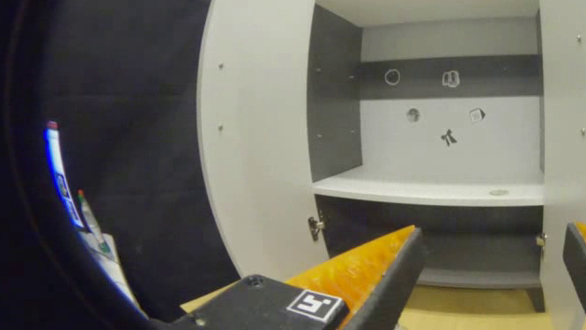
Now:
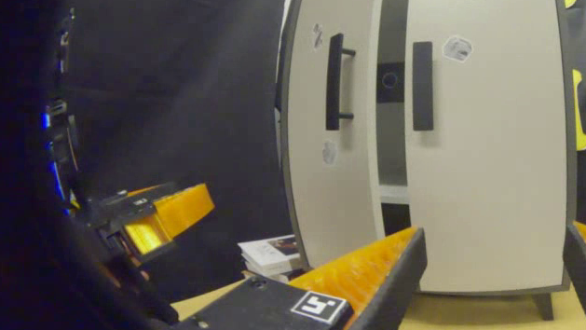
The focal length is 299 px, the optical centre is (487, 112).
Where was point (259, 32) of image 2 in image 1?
hidden
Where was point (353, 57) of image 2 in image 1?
moved
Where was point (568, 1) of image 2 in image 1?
out of view
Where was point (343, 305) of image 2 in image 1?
on the gripper
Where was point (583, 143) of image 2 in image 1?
out of view
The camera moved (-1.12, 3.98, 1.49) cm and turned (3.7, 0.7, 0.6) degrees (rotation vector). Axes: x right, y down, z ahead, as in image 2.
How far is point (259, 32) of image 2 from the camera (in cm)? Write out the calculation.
In image 1: hidden, so can't triangulate
Estimated depth ≈ 87.1 cm
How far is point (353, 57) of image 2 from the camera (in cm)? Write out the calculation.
In image 1: it moved, so can't triangulate
Estimated depth ≈ 41.6 cm
